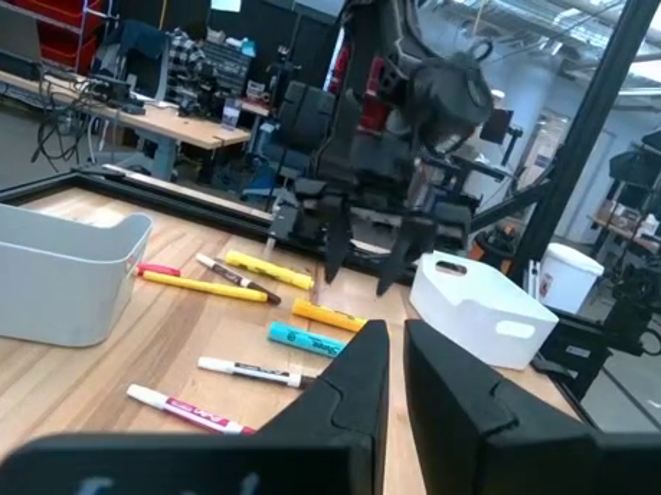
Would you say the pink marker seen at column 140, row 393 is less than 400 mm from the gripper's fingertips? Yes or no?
Yes
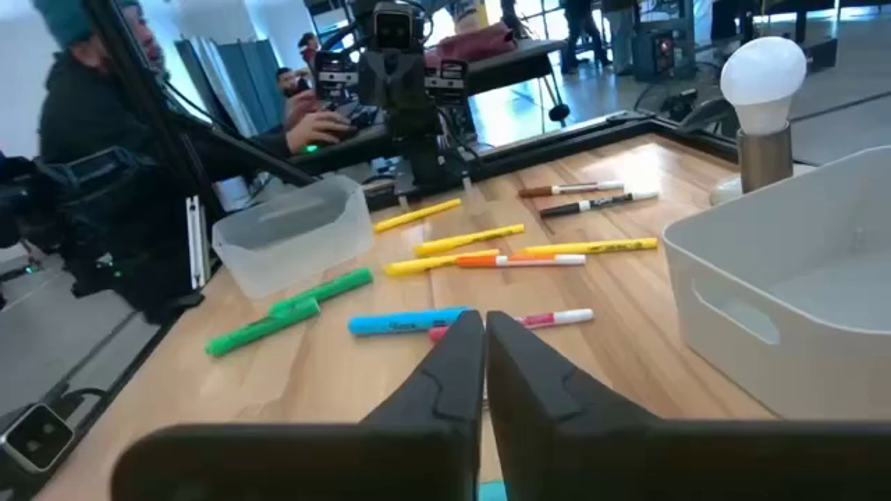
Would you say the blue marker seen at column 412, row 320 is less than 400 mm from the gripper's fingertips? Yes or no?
Yes
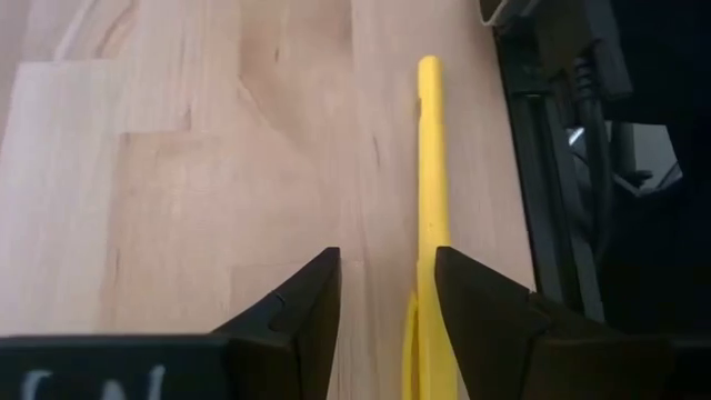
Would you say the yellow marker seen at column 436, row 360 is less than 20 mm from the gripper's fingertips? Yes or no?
No
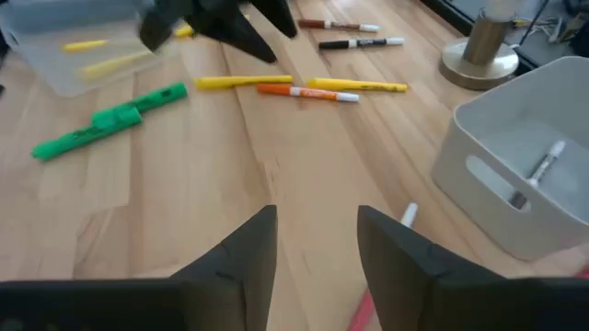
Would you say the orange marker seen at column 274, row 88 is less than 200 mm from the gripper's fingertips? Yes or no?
No
